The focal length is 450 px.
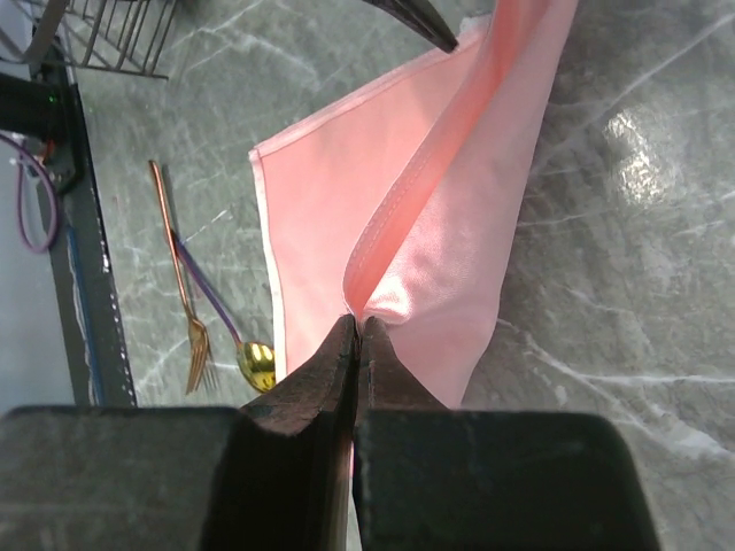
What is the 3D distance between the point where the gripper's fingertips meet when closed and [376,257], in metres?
0.029

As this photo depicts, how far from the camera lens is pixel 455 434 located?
0.032m

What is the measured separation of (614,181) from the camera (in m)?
0.209

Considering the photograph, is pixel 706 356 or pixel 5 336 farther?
pixel 5 336

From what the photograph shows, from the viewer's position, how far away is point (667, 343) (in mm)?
197

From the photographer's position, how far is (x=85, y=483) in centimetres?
3.0

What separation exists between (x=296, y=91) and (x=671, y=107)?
0.233 metres

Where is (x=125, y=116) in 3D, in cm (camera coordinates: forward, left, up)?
(45.8, 25.7, 16.0)

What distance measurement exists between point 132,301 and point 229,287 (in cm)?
15.0

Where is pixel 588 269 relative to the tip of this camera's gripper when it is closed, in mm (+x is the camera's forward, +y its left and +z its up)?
(66, -107, 20)

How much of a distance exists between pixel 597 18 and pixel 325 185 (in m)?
0.179

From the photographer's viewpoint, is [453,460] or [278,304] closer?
[453,460]

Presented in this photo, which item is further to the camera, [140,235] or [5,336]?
[5,336]

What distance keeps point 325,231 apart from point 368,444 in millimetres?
278

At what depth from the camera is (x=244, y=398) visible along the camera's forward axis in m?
0.350

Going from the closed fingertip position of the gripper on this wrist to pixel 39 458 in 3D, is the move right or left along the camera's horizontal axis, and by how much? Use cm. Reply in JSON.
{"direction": "left", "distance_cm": 1.8}

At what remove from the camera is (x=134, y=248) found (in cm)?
44.3

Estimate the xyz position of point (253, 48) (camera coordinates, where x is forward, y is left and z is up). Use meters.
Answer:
(0.350, 0.096, 0.175)

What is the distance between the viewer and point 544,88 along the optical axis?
21.0 cm

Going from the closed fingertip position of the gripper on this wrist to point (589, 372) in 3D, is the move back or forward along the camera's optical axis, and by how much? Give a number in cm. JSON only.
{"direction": "forward", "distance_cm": 6.5}

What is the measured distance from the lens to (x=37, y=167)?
507mm

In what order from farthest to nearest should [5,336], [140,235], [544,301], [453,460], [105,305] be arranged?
1. [5,336]
2. [105,305]
3. [140,235]
4. [544,301]
5. [453,460]

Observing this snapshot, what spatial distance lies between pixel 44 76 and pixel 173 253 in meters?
0.344

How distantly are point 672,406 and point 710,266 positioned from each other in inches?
2.47

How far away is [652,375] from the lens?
199 mm

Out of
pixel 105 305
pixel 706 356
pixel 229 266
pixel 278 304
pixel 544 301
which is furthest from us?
pixel 105 305

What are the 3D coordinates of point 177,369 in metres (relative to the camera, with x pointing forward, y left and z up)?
(0.401, 0.178, -0.086)
